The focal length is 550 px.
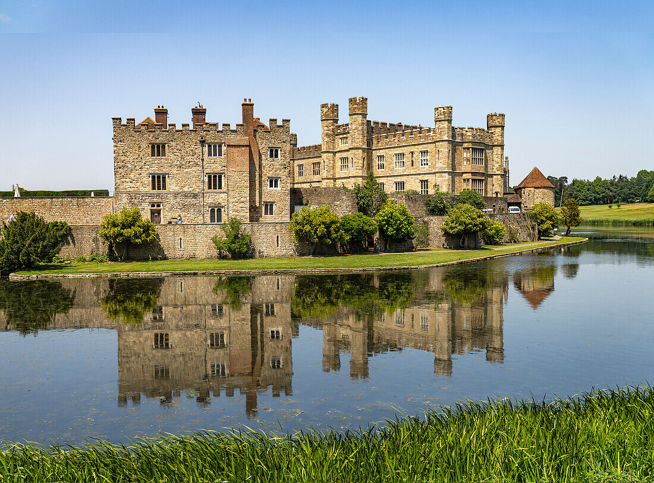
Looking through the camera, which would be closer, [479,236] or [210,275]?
[210,275]

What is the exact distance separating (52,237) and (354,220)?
22.6 metres

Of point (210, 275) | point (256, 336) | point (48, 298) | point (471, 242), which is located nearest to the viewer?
point (256, 336)

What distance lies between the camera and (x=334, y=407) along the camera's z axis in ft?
42.6

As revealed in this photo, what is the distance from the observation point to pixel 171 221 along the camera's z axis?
45344mm

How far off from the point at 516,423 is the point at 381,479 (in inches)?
123

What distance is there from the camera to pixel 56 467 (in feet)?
31.2

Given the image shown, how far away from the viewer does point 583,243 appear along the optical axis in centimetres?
6228

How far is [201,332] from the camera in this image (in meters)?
20.4

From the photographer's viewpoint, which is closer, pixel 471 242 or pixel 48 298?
pixel 48 298

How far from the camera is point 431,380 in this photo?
14781mm

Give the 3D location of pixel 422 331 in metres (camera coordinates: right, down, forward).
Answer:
(3.49, 3.27, 20.25)

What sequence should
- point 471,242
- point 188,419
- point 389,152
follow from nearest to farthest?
point 188,419, point 471,242, point 389,152

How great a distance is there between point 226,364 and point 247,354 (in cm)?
118

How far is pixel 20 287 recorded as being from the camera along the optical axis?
30641mm

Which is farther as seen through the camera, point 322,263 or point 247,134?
point 247,134

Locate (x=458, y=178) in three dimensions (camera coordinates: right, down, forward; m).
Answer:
(14.88, -7.12, 62.81)

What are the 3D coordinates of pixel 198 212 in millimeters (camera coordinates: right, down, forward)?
(-10640, -2384, 45750)

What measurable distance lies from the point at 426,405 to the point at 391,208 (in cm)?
3558

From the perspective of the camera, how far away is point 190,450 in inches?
398

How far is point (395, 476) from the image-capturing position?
910 centimetres

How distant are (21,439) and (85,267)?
27.8 m

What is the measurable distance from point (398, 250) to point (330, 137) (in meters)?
23.2
